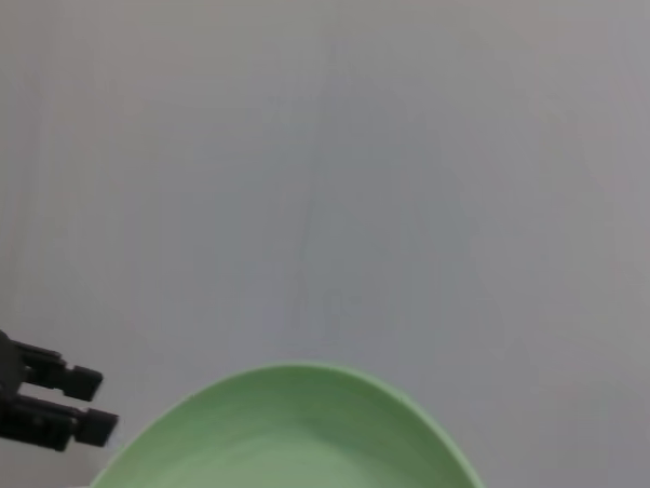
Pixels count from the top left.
distance from camera to the point at (218, 99): 57.8 centimeters.
spatial distance the point at (568, 284) to the point at (539, 334): 4.0 centimeters.
distance camera to the point at (31, 78): 68.8 centimeters.
the point at (92, 38) depth value: 62.4 centimeters.
the point at (568, 284) distance to camera: 43.0 centimeters.
the point at (503, 355) z distance from camera: 46.2 centimeters.
the point at (633, 197)–the point at (31, 78) distance: 58.6 centimeters.
estimated depth of the point at (633, 197): 40.2 centimeters.
